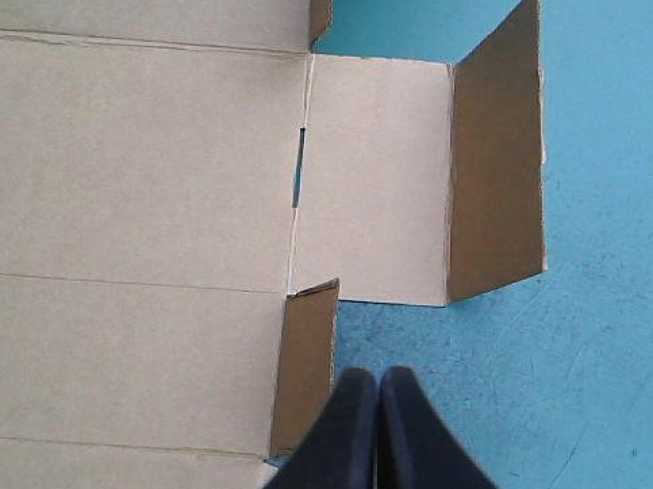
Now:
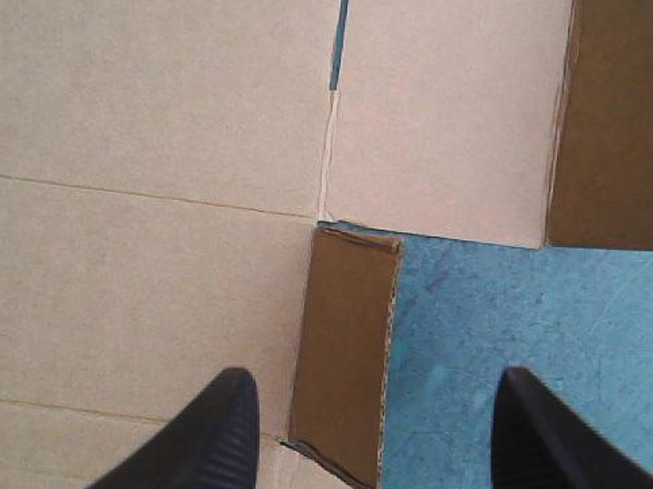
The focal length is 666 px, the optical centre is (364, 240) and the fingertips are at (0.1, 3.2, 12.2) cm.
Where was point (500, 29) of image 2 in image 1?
[405, 164]
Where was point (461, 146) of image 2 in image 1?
[384, 240]
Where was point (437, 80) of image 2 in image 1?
[365, 198]
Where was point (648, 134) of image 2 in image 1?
[494, 216]
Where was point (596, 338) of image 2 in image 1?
[490, 367]
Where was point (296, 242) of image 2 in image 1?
[272, 311]
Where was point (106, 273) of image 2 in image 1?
[134, 342]
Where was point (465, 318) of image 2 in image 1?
[396, 358]
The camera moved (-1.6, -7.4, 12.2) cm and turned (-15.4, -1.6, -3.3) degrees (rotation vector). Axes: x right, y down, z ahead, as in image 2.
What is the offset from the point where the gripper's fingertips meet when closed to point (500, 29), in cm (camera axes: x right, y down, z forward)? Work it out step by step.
In image 1: (405, 164)
Lens distortion: small
With the camera's turn undone = (405, 164) rotated by (15.4, 1.6, 3.3) degrees = (437, -25)
Parallax in x = 437 - 500 = -63 px
Pixels from centre = 437 - 364 = 73 px
Depth = (focal length * move right - pixels from centre * move ahead) / parallax = (666 * (-1.6) - 73 * 12.2) / (-63) = (-1065.6 - 890.6) / (-63) = -1956.2 / (-63) = 31.1 cm
Right of the camera = (x - centre x) * depth / focal length = (500 - 364) * 31.1 / 666 = 6.4 cm
Down from the camera = (y - centre y) * depth / focal length = (29 - 240) * 31.1 / 666 = -9.9 cm
From the fingertips = (right, down, depth) - fingertips = (6.4, -9.9, 31.1) - (0.1, 3.2, 12.2) = (6.3, -13.1, 18.9) cm
If I closed now, would that point be between the fingertips? no
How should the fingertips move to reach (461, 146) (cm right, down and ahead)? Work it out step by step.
In image 1: (384, 240)
Lens distortion: small
With the camera's turn undone = (384, 240) rotated by (15.4, 1.6, 3.3) degrees = (409, 58)
Parallax in y = 58 - 146 = -88 px
Pixels from centre = 58 - 240 = -182 px
Depth = (focal length * move down - pixels from centre * move ahead) / parallax = (666 * (-7.4) - (-182) * 12.2) / (-88) = (-4928.4 - (-2220.4)) / (-88) = -2708 / (-88) = 30.8 cm
Right of the camera = (x - centre x) * depth / focal length = (461 - 364) * 30.8 / 666 = 4.5 cm
Down from the camera = (y - centre y) * depth / focal length = (146 - 240) * 30.8 / 666 = -4.3 cm
From the fingertips = (right, down, depth) - fingertips = (4.5, -4.3, 30.8) - (0.1, 3.2, 12.2) = (4.4, -7.5, 18.6) cm
If I closed now, would that point be between the fingertips? no
